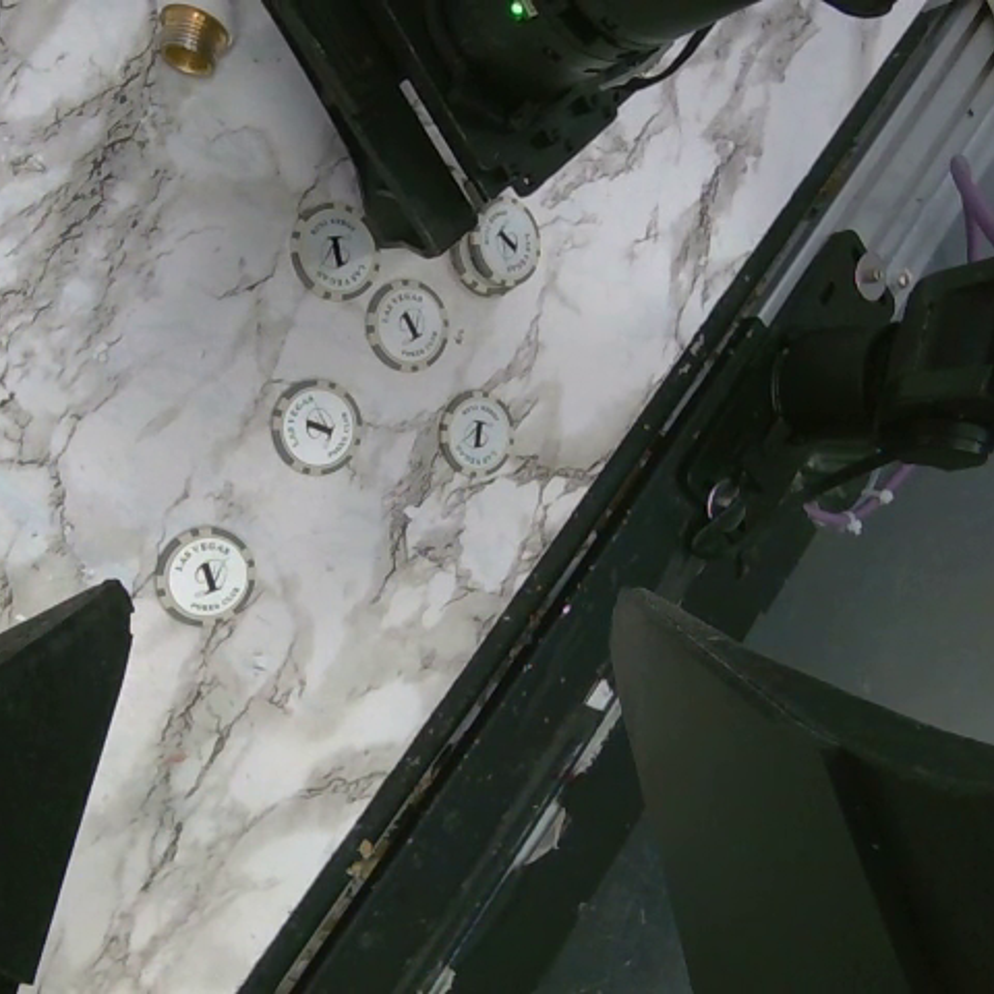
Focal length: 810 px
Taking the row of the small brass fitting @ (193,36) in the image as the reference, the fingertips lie below it.
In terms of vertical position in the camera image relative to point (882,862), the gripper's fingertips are further up.
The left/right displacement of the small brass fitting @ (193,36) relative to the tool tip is 68 mm left.
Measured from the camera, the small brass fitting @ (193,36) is 286 mm away.
